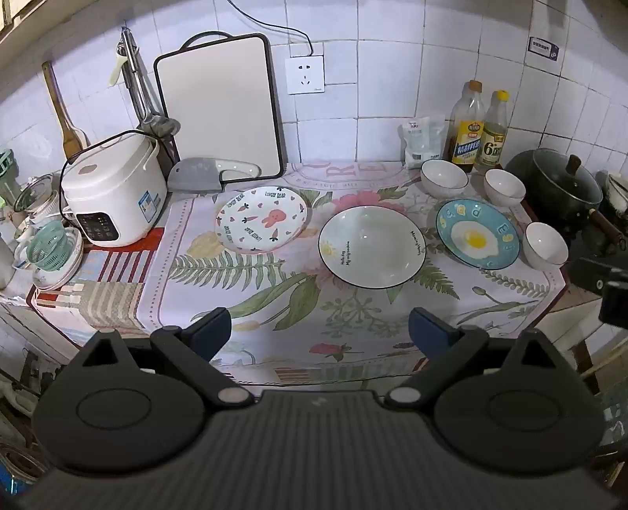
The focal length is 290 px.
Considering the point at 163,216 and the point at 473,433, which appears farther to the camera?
the point at 163,216

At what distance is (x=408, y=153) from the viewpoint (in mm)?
696

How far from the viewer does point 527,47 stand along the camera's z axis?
466 millimetres

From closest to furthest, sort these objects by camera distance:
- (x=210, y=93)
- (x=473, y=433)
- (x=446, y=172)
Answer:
(x=473, y=433) → (x=210, y=93) → (x=446, y=172)

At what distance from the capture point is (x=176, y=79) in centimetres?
52.9

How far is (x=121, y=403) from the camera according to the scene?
0.049 meters

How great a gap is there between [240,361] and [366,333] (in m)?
0.262

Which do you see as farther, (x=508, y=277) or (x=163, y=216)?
(x=163, y=216)

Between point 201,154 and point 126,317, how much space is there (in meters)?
0.422

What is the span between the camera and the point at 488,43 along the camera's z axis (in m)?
0.484

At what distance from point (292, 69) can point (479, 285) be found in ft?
1.930

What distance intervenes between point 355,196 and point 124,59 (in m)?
0.637

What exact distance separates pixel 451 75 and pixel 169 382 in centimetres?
75.9

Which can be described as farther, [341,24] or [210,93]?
[210,93]

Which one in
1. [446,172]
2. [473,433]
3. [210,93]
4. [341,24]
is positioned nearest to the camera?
[473,433]

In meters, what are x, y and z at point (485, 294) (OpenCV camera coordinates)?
(0.312, 0.094, 0.479)

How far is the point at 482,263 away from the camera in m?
0.520

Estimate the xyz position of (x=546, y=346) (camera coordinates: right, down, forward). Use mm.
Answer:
(73, 33, 68)

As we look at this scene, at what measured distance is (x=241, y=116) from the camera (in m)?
0.611

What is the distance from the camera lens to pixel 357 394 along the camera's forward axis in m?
0.062

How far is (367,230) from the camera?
57.9 centimetres

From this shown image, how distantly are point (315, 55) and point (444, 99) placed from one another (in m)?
0.333

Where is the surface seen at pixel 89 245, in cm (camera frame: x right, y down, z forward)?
(-59.5, 0.3, 59.8)
